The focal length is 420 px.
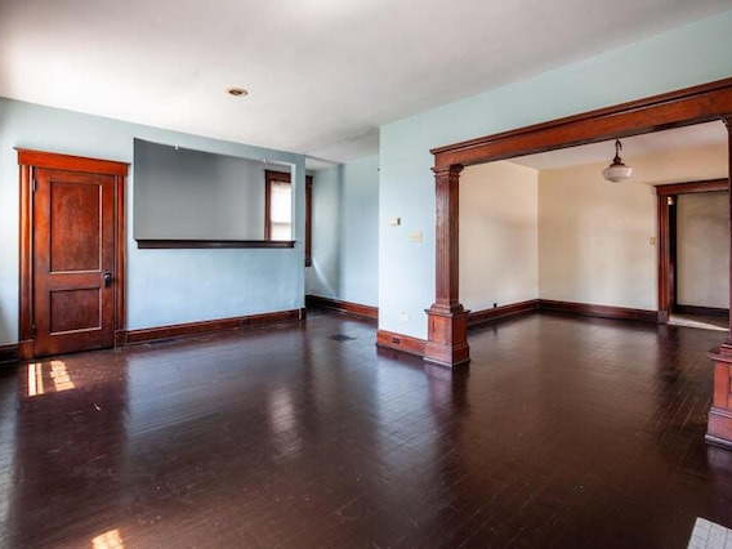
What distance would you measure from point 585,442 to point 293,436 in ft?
6.50

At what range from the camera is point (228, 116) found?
5.19 meters

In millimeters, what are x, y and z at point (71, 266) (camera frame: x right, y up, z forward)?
(-3539, 100, 5139)

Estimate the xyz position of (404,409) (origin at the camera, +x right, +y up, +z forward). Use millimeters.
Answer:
(310, -1088, 3371)

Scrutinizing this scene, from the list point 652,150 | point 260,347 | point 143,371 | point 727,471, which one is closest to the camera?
point 727,471

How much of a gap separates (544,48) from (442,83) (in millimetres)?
1006

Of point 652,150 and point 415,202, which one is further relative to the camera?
point 652,150

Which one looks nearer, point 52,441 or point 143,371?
point 52,441

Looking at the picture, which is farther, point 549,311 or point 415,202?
point 549,311

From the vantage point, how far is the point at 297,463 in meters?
2.53

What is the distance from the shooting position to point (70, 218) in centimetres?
511

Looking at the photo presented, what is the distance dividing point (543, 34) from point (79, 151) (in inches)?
204

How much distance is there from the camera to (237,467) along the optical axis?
2501mm

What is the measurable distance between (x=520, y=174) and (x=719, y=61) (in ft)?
18.2

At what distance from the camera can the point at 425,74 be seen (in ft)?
12.6

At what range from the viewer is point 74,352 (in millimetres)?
5182

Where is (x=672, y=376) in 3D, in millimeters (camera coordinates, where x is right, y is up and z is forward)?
(3070, -1027, 4105)

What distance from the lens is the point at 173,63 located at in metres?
3.68

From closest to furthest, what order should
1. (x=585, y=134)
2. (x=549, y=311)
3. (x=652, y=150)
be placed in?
(x=585, y=134)
(x=652, y=150)
(x=549, y=311)

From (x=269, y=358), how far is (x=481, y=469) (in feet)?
10.0

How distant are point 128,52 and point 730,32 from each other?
176 inches

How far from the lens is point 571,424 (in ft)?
10.1

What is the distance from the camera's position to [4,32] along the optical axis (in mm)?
3214
